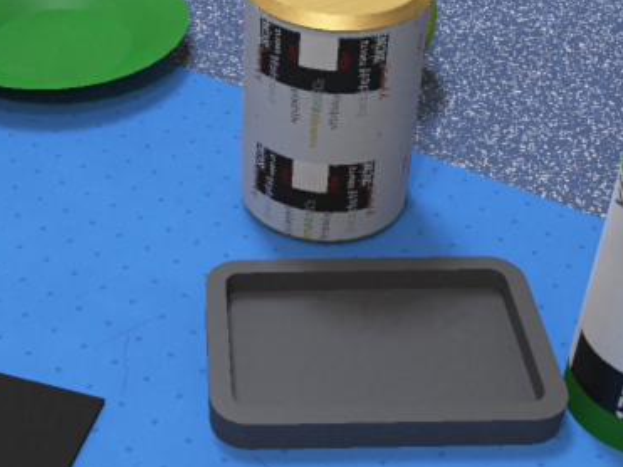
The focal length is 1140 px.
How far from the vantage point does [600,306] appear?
39.5 centimetres

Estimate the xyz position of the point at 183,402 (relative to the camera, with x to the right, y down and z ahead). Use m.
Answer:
(-0.047, 0.062, 0.420)

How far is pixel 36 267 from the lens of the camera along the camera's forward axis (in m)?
0.47

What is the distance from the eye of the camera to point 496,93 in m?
0.60

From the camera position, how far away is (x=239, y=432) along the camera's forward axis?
399 millimetres

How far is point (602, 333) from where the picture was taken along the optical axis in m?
0.40

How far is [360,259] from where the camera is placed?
0.47 metres

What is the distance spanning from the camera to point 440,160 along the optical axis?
547 mm

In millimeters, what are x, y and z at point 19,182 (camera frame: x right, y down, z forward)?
(-135, -24, 517)

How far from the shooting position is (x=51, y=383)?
42.2 centimetres

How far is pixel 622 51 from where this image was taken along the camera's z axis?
63.6 cm
